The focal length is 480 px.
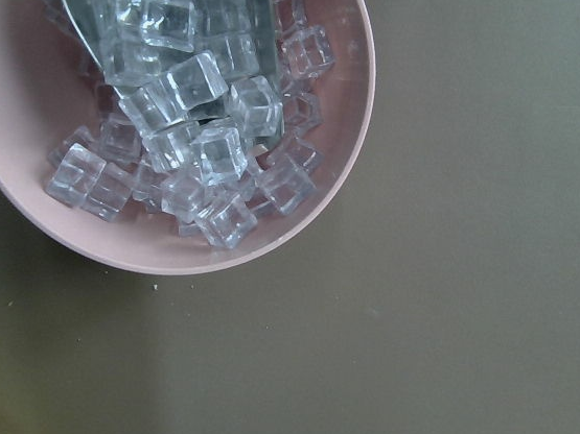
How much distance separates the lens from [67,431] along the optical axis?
344mm

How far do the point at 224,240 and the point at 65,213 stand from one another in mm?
86

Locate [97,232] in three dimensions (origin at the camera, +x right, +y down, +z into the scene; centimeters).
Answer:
(-10.4, 0.8, 25.9)

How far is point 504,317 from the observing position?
0.371m

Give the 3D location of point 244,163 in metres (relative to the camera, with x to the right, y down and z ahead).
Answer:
(-0.024, -0.028, 0.253)

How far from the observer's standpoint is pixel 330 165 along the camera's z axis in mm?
264

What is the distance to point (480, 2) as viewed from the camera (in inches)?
13.39

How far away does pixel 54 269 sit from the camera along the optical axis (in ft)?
1.081

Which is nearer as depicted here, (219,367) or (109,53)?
(109,53)

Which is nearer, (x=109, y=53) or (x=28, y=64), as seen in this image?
(x=109, y=53)

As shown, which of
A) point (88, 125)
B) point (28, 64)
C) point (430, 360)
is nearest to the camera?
point (28, 64)

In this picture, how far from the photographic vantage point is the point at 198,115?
245 millimetres

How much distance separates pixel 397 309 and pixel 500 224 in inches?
3.86

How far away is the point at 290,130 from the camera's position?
0.961 ft

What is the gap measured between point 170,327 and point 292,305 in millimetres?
88

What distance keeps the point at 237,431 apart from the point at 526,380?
22.3cm

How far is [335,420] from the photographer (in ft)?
1.200

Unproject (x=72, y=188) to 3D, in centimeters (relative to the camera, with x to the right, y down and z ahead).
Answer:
(-11.8, -1.6, 25.8)

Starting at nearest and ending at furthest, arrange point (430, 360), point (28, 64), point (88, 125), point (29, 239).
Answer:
point (28, 64) < point (88, 125) < point (29, 239) < point (430, 360)

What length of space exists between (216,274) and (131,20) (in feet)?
0.585

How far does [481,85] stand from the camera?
34.7 cm

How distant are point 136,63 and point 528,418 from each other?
1.244ft

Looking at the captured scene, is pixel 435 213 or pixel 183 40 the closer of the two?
pixel 183 40
